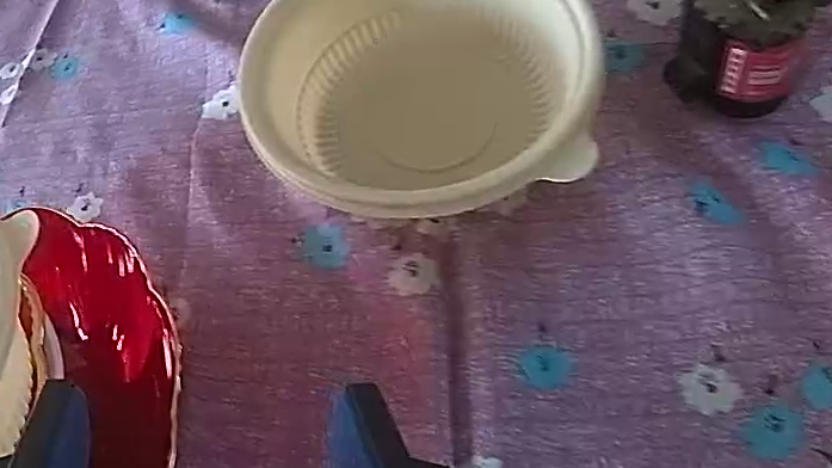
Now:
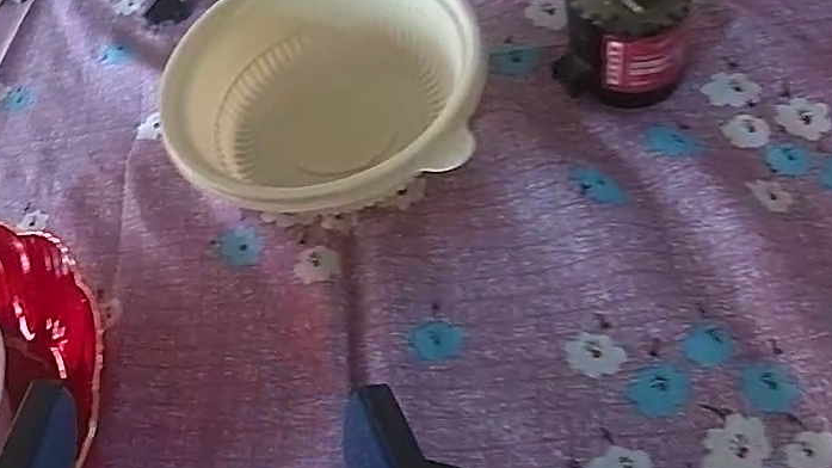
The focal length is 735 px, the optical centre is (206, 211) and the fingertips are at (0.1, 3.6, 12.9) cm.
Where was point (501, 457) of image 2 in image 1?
out of view
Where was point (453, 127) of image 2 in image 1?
[574, 134]
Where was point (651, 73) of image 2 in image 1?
[767, 83]
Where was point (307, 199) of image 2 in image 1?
[411, 205]
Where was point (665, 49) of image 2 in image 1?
[785, 59]
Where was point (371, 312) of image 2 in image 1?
[475, 331]
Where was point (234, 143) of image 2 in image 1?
[317, 131]
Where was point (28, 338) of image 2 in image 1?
[84, 342]
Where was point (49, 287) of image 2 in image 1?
[110, 286]
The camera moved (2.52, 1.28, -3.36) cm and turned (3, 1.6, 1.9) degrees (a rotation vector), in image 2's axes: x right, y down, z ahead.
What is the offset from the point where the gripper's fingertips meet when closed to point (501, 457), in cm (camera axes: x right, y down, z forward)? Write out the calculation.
Match in image 1: out of view, so can't triangulate
Estimated depth ≈ 22.0 cm
Right of the camera ≈ 9.8 cm
Down from the camera ≈ 8.2 cm
Offset = (right, down, depth) − fingertips = (9.8, 8.2, 22.0) − (0.1, 3.6, 12.9) = (9.7, 4.6, 9.1) cm
Would closing now pinch that exact spot? no
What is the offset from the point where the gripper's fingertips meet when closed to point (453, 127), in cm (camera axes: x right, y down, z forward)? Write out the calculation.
Match in image 1: (574, 134)
Lens distortion: too large to triangulate
Estimated depth ≈ 26.4 cm
Right of the camera ≈ 9.3 cm
Down from the camera ≈ -3.1 cm
Offset = (right, down, depth) − fingertips = (9.3, -3.1, 26.4) − (0.1, 3.6, 12.9) = (9.2, -6.7, 13.5) cm
Would closing now pinch that exact spot? no
